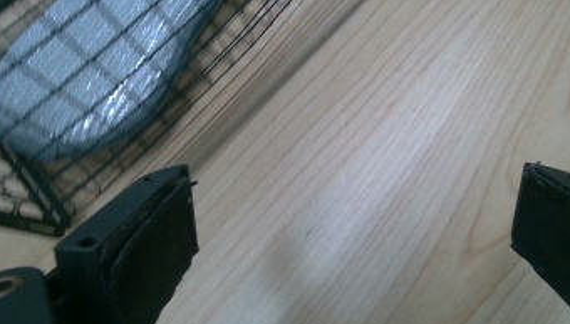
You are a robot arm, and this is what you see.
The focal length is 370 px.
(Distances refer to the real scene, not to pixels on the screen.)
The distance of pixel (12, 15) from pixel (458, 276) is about 27.4 cm.
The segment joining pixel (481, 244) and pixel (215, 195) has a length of 10.5 cm.
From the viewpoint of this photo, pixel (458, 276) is 12.3 cm away.
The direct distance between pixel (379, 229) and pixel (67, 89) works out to 15.0 cm.
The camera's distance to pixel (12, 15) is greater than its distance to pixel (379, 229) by 9.1 cm.
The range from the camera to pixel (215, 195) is 15.6 cm.
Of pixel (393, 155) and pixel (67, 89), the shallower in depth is pixel (393, 155).
